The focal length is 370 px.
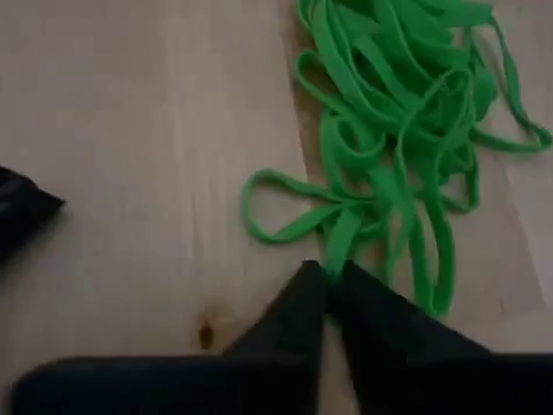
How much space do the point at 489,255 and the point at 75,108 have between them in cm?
14.7

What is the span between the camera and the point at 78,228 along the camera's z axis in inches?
4.10

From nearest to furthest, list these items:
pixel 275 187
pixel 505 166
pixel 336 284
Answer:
pixel 336 284, pixel 275 187, pixel 505 166

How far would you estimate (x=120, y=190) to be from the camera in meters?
0.11

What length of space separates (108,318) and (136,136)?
0.174 ft

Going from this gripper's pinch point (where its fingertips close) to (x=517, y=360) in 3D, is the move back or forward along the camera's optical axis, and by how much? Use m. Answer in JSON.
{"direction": "back", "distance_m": 0.074}

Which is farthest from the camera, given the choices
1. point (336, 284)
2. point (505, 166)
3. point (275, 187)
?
point (505, 166)

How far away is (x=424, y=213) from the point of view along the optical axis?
0.12 metres

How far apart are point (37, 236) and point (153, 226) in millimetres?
29

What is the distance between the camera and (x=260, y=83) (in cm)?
13.1

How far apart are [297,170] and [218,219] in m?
0.03

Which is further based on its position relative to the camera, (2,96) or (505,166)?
(505,166)

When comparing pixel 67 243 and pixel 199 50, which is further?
pixel 199 50

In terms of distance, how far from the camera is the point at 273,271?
11.3 cm

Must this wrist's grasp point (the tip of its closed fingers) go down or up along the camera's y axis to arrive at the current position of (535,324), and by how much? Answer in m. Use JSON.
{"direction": "down", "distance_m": 0.022}

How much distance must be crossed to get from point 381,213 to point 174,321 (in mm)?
67

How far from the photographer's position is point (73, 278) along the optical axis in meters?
0.10

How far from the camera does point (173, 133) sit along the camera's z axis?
0.388 ft

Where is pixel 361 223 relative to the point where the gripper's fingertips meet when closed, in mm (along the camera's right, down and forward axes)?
(10, -15, 6)

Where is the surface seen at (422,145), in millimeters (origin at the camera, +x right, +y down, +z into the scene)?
(47, -20, 118)

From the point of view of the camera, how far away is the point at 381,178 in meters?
0.12

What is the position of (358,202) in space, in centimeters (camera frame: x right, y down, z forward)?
(2.6, -0.2, 11.5)

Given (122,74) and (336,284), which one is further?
(122,74)

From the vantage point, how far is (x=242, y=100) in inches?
5.00

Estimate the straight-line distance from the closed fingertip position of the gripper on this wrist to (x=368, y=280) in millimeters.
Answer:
21

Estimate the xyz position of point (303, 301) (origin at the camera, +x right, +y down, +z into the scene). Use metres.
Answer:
(0.006, 0.019, 0.077)
